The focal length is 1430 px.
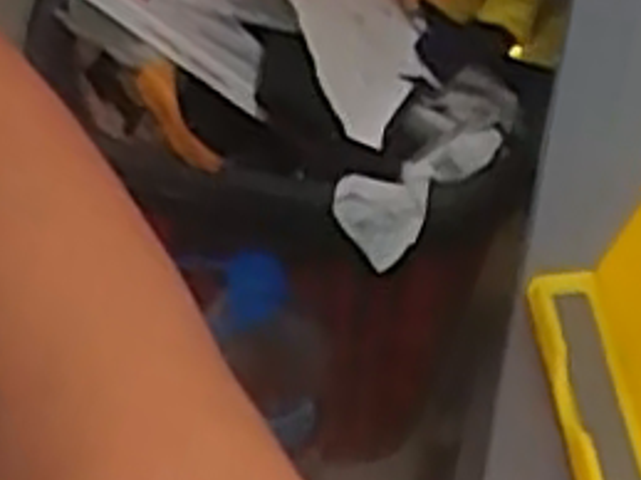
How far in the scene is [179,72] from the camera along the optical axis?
819 millimetres

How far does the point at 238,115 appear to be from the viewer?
834mm

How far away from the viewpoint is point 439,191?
32.63 inches

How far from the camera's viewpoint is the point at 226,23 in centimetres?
86.4

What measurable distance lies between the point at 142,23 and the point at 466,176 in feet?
0.671

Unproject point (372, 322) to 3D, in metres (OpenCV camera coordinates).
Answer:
(0.035, 0.055, 0.947)

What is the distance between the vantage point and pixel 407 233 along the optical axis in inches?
31.13

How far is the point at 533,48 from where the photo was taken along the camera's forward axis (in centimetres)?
85.1

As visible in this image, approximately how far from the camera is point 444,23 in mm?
882

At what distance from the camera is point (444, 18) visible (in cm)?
87.8

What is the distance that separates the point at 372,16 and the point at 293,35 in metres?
0.070

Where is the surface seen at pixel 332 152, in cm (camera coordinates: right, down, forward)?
(0.7, -5.0, 82.3)

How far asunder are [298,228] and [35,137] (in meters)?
0.509

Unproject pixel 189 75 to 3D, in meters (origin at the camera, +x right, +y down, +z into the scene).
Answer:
(-0.074, -0.094, 0.825)

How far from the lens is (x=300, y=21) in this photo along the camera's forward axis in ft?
2.795
